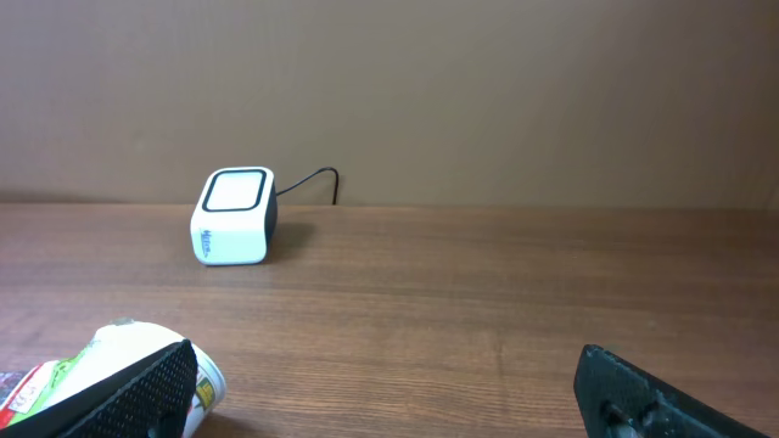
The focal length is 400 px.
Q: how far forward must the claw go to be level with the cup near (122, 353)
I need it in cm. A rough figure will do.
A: around 11 centimetres
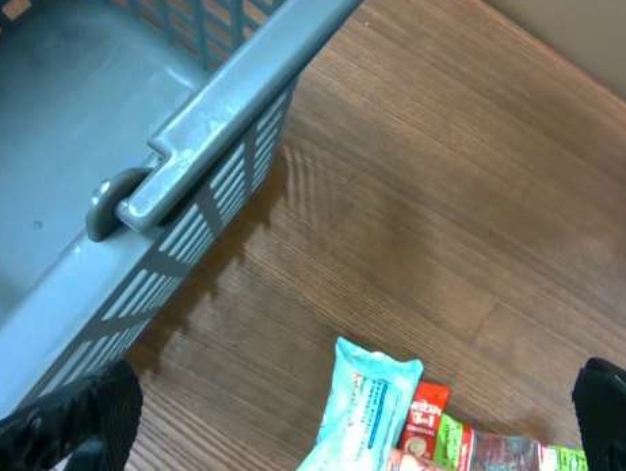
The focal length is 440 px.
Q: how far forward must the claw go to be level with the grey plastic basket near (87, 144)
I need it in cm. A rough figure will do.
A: around 28 centimetres
